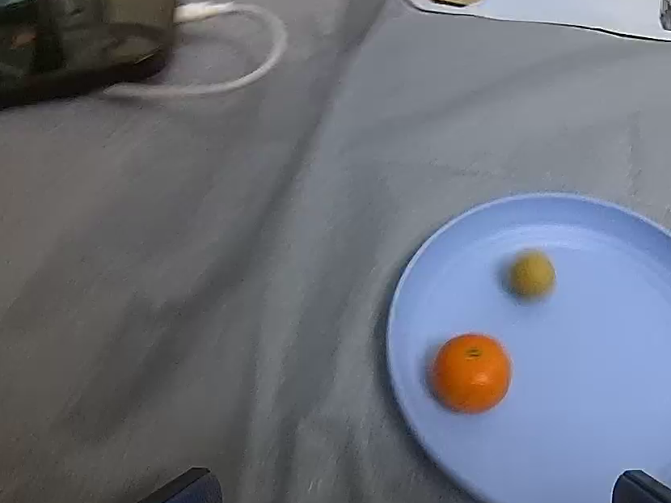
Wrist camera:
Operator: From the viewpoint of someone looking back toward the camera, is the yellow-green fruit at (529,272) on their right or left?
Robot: left
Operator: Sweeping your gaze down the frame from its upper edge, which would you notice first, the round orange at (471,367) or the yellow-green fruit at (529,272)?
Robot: the yellow-green fruit
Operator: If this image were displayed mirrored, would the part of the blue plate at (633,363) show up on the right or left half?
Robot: left
